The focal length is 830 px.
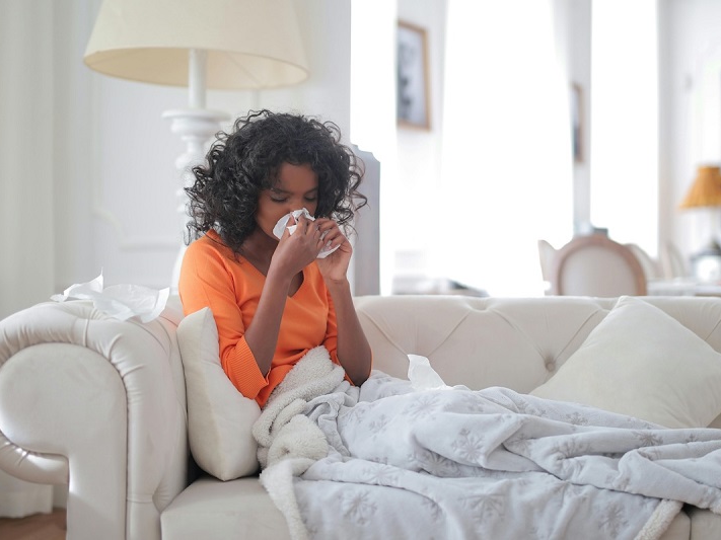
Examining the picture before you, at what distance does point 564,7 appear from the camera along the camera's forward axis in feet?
19.1

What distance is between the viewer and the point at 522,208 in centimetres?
502

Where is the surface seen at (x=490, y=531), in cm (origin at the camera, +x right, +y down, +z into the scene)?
(20, 39, 126)

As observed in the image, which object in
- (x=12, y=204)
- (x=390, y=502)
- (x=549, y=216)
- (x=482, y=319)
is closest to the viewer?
(x=390, y=502)

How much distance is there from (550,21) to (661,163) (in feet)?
9.29

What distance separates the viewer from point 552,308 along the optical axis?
2.07 metres

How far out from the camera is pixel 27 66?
102 inches

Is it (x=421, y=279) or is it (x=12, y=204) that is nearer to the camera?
(x=12, y=204)

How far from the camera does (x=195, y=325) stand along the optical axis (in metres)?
1.51

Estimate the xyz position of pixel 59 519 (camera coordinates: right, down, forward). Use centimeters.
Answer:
(-92, 76, 253)

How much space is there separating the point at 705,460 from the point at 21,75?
2.20m

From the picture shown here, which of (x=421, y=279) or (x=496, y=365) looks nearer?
(x=496, y=365)

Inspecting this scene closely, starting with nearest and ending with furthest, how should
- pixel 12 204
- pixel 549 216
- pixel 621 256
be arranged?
pixel 12 204 < pixel 621 256 < pixel 549 216

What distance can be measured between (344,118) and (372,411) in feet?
5.24

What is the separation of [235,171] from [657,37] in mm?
6728

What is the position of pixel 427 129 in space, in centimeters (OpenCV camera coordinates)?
(34, -72, 428)

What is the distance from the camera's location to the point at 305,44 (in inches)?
113

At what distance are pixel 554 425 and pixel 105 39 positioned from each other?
158 cm

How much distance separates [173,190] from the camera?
2.97 m

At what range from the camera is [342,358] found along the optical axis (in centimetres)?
179

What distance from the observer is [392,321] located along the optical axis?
6.63 feet

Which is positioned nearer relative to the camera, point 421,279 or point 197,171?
point 197,171

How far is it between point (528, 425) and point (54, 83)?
7.02 feet
